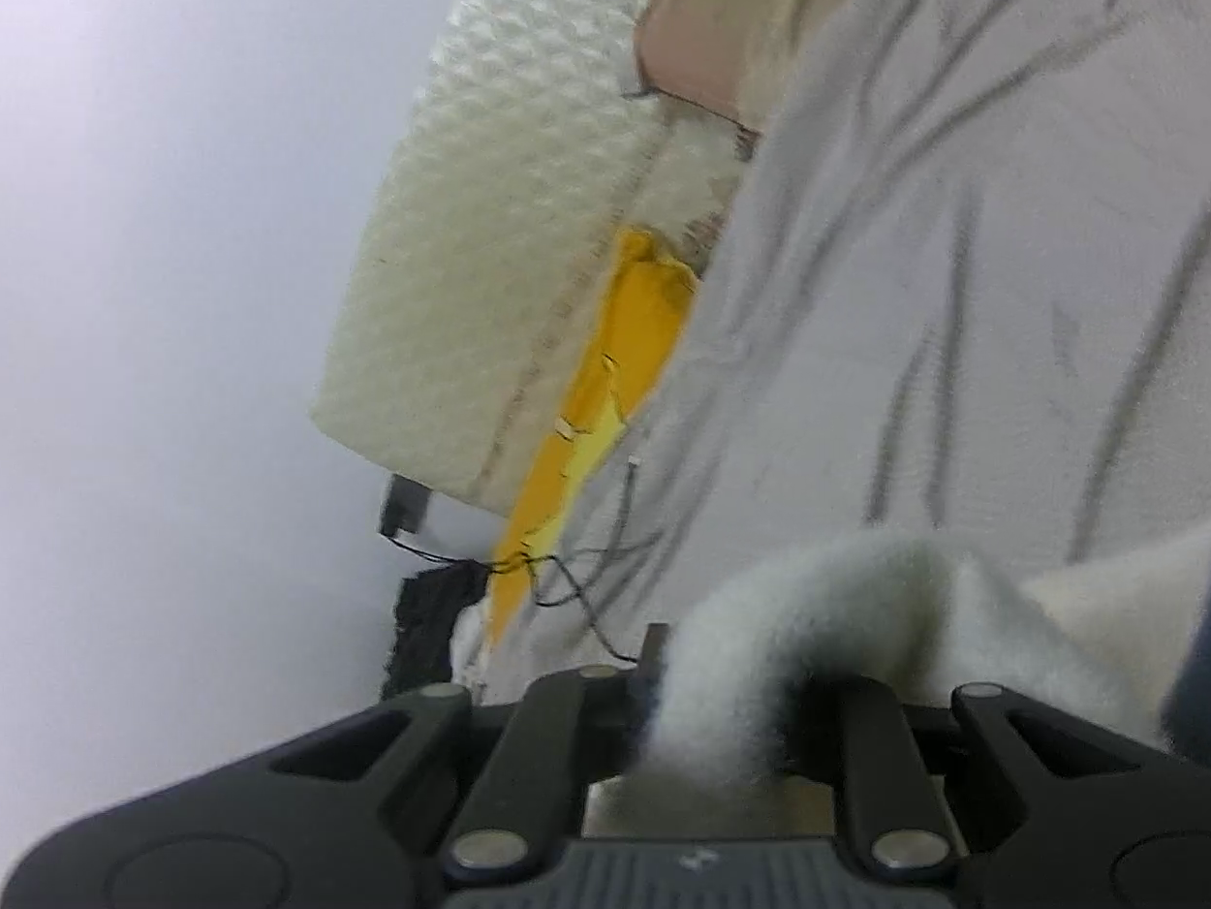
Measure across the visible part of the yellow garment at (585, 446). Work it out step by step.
Real size ≈ 48.2 cm
Opposite edges: (543, 555), (663, 248)
Size in the image = √((663 - 543)² + (555 - 248)²) = 330 px
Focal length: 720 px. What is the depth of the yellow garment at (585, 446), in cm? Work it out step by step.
Depth = focal length · real size / size in the image = 720 · 48.2 / 330 = 105.2 cm
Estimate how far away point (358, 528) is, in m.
1.479
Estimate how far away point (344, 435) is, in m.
1.268
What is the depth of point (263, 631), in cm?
142.2
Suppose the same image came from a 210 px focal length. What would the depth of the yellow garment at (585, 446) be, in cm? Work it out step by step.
Depth = focal length · real size / size in the image = 210 · 48.2 / 330 = 30.7 cm
